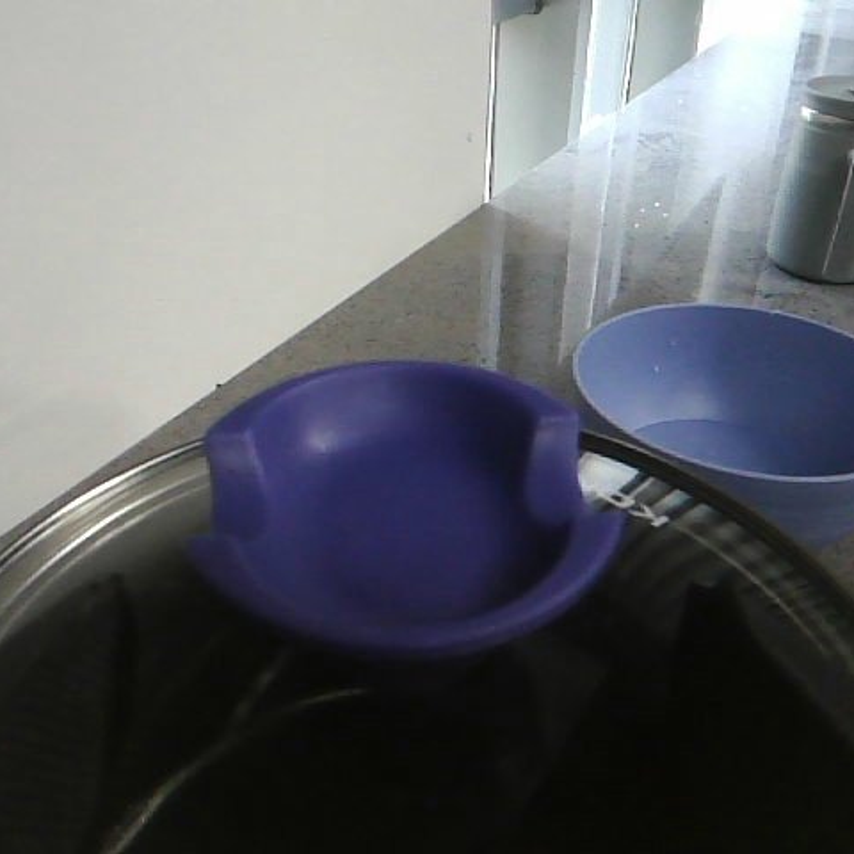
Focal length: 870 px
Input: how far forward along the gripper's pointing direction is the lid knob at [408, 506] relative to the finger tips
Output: ~1.9 cm
